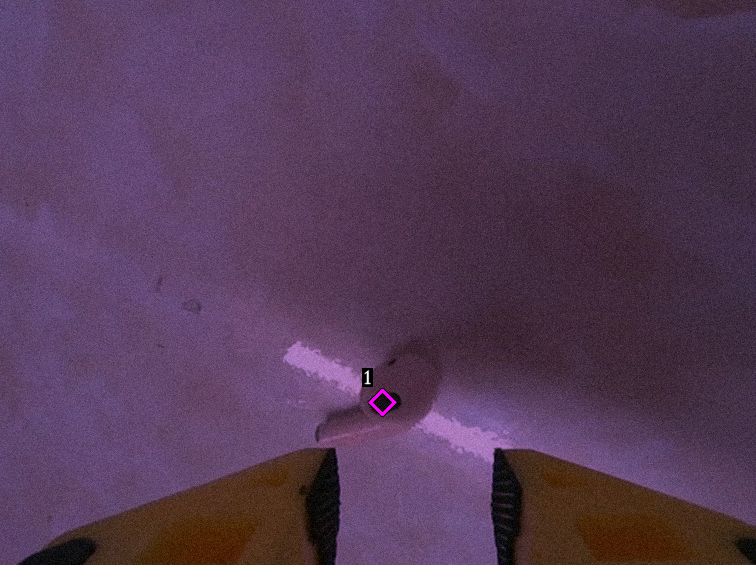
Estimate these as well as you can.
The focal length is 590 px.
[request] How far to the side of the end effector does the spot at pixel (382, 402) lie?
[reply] Roughly 6 mm to the left.
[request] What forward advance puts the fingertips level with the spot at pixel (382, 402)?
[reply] 18 mm ahead.
